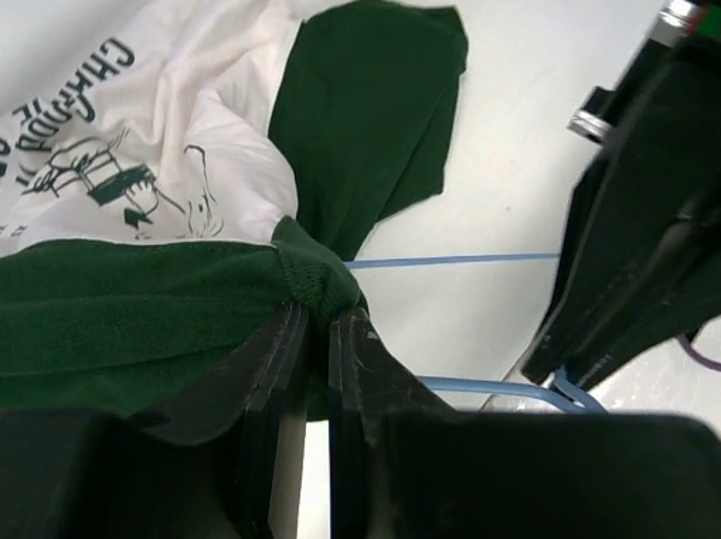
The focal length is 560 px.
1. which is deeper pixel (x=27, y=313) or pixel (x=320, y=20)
Pixel (x=320, y=20)
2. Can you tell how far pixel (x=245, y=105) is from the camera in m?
Approx. 0.399 m
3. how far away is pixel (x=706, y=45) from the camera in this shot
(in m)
Approx. 0.115 m
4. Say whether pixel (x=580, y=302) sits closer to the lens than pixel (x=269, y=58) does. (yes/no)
Yes
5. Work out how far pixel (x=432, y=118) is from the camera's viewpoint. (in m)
Approx. 0.437 m
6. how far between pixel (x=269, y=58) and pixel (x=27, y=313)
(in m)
Approx. 0.291 m
